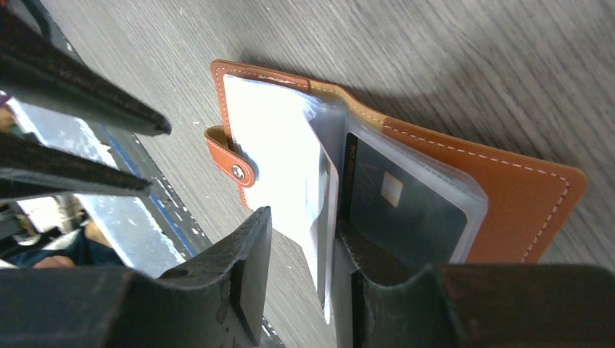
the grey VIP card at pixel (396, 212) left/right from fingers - Right: 4cm
